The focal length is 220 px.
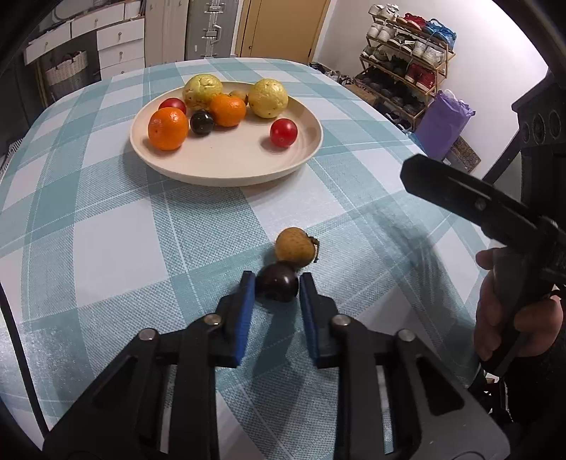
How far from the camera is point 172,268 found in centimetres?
14.6

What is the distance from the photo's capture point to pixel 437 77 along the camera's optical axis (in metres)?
1.076

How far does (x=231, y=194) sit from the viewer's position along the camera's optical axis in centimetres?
19.7

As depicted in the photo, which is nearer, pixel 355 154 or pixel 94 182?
pixel 94 182

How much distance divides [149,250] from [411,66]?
6.687ft

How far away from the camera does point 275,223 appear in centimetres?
18.9

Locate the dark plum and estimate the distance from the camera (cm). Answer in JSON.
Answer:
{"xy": [278, 286], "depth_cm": 13.4}

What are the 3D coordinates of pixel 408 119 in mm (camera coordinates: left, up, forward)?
(-1111, 869, 1448)

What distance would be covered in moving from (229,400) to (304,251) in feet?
0.383

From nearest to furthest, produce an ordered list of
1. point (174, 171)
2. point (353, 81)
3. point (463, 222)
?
point (174, 171) → point (463, 222) → point (353, 81)

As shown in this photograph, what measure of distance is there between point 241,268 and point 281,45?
284.1cm

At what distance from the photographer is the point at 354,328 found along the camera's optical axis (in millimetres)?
73

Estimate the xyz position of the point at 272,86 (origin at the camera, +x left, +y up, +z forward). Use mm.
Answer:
(7, 175, 242)

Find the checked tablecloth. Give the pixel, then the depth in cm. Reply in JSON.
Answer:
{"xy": [106, 248], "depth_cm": 13.8}

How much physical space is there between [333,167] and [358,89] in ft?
6.054

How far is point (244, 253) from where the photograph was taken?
167mm

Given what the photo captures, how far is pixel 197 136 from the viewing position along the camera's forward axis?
0.751 feet

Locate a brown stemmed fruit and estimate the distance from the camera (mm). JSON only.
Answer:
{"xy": [295, 247], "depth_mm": 150}

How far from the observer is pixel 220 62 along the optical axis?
43.2 centimetres

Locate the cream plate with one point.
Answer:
[301,156]

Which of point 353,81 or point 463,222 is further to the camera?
point 353,81
